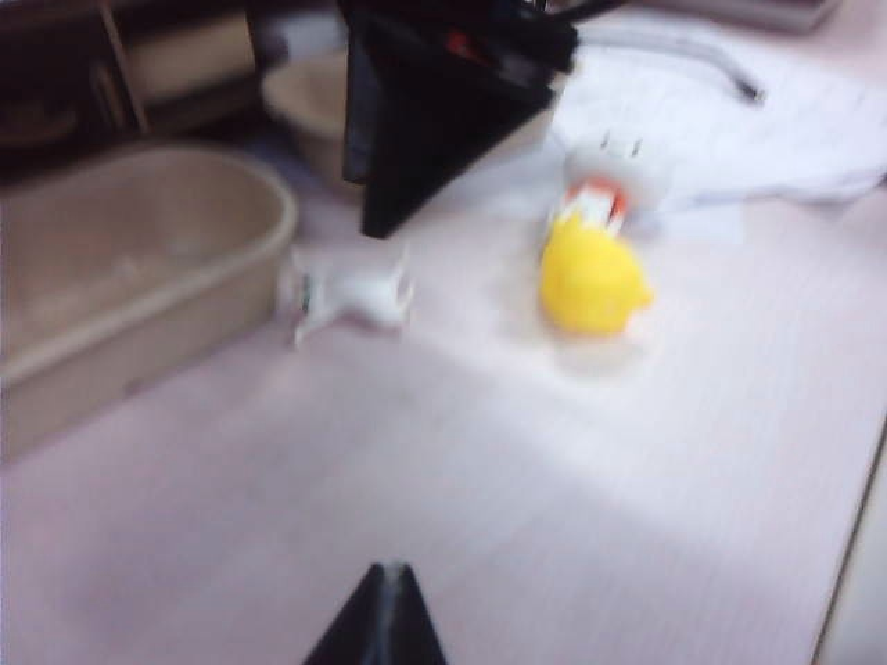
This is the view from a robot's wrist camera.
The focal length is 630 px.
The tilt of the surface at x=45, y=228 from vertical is 12 degrees.
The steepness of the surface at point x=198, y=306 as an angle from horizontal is 73 degrees.
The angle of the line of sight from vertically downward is 47 degrees.
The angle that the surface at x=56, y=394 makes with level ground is 71 degrees.
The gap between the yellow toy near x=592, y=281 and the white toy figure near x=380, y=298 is 6 centimeters.
